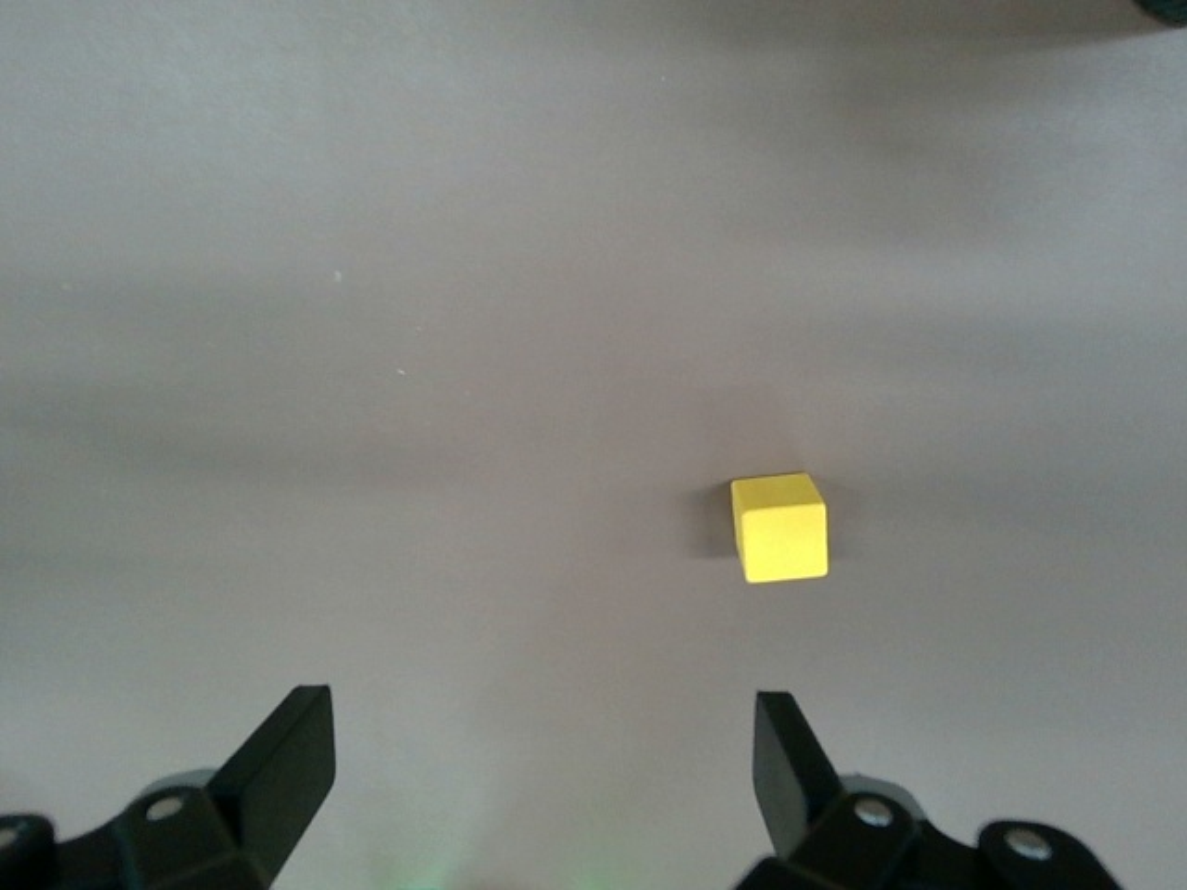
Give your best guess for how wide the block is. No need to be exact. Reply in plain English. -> 5 centimeters
